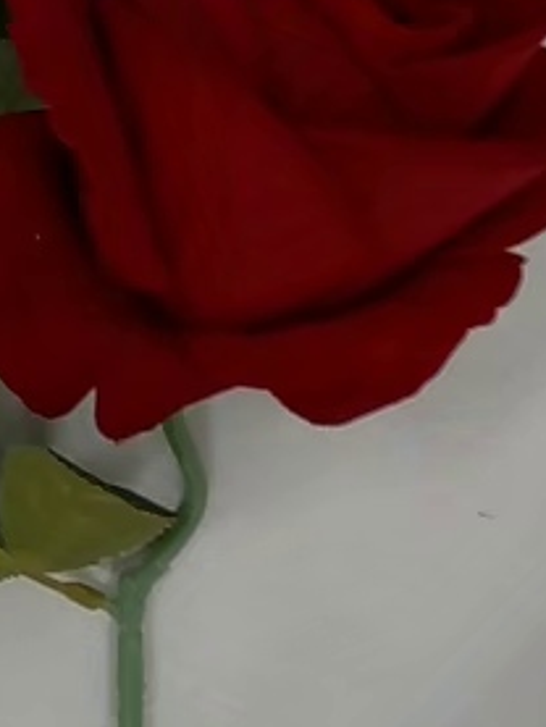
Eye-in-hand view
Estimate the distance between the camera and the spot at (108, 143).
131 mm.
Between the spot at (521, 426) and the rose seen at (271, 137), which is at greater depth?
The spot at (521, 426).
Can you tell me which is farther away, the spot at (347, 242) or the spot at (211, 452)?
The spot at (211, 452).
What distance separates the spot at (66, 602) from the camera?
219 mm.
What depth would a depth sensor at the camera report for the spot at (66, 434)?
205 mm.
